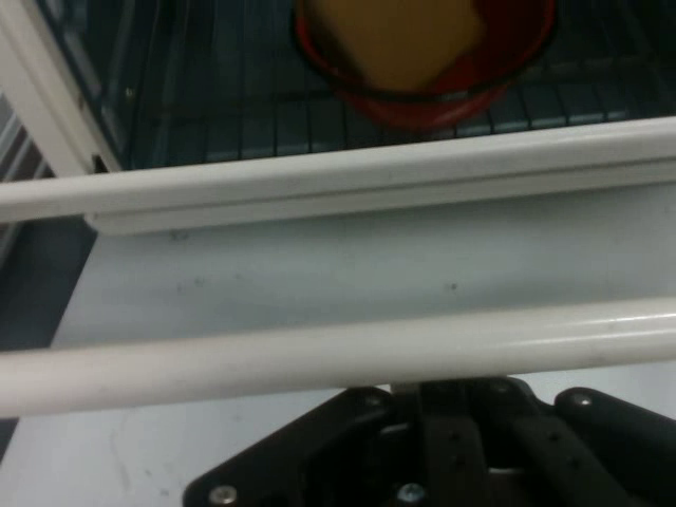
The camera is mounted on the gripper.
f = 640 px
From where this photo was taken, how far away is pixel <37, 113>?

32.5 centimetres, roughly.

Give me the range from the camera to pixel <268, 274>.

41.5 centimetres, roughly.

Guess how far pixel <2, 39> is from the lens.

Roughly 28.8 centimetres.

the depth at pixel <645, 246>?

I'd say 39.9 centimetres.

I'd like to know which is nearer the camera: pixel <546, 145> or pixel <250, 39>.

Pretty sure it's pixel <546, 145>.

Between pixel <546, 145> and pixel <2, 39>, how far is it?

The distance is about 25.2 centimetres.

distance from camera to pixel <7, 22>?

Approximately 28.4 centimetres.

